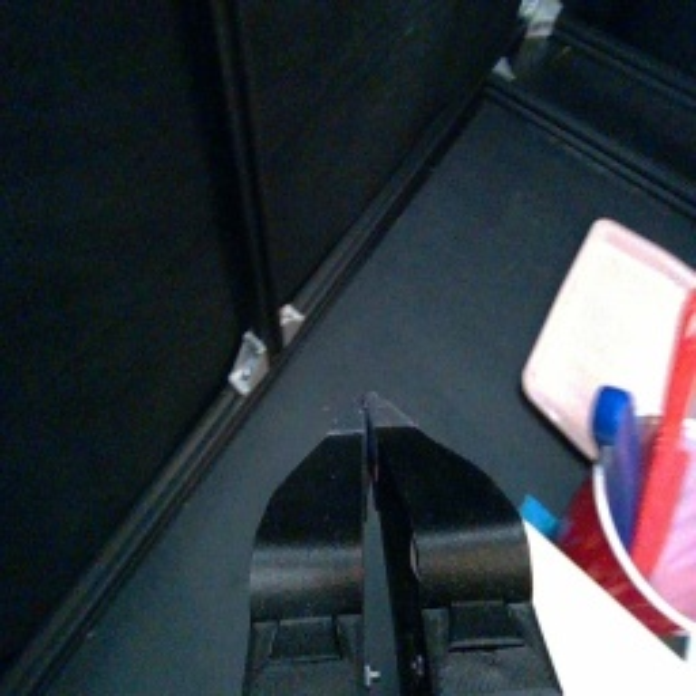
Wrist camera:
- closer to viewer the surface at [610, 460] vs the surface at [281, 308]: The surface at [610, 460]
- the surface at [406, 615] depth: 4.0 inches
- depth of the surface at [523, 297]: 17.6 inches
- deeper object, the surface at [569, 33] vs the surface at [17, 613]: The surface at [569, 33]
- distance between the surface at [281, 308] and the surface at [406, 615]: 12.0 inches
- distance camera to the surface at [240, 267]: 12.3 inches
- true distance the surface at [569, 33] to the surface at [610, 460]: 23.9 inches
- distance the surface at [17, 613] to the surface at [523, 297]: 18.4 inches
